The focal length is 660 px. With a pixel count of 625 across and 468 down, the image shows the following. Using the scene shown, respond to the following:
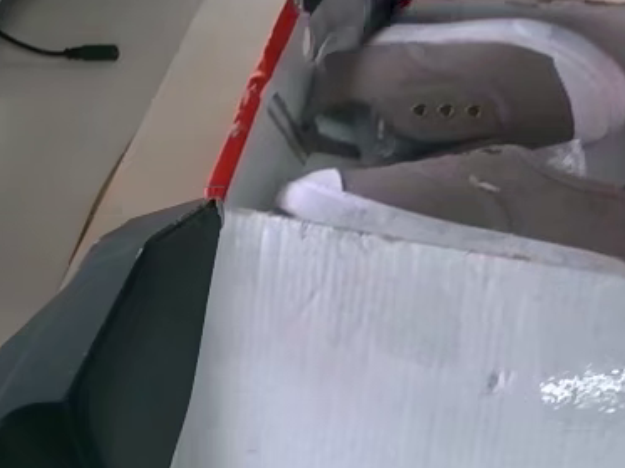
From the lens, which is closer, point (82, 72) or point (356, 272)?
point (356, 272)

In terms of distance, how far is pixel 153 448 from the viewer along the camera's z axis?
0.254 ft

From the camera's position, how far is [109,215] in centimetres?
40.0

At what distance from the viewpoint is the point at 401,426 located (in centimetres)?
27.0

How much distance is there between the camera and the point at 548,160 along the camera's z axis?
31.6cm

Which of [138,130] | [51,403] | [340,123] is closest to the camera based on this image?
[51,403]

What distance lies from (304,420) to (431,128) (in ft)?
0.51

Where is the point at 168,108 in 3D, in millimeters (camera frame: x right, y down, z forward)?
(-90, -80, 422)

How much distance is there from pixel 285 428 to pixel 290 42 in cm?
18.1

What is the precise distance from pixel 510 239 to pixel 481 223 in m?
0.01

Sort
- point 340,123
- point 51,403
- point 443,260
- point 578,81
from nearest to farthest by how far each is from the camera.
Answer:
point 51,403, point 443,260, point 578,81, point 340,123

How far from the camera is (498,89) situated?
0.31m

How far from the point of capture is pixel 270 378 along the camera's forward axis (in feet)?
0.94

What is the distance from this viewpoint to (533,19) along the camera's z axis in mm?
303

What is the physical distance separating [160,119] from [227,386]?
195 millimetres

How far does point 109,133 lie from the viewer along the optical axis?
426 mm

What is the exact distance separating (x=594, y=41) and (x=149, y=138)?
0.26 meters

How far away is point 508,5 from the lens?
0.31 meters

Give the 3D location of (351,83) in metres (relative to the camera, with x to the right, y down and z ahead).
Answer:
(0.020, -0.078, 0.335)

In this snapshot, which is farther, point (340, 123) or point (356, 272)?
point (340, 123)

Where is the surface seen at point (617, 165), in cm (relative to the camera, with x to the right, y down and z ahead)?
(15.9, -3.6, 32.7)

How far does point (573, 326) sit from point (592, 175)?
0.12 meters
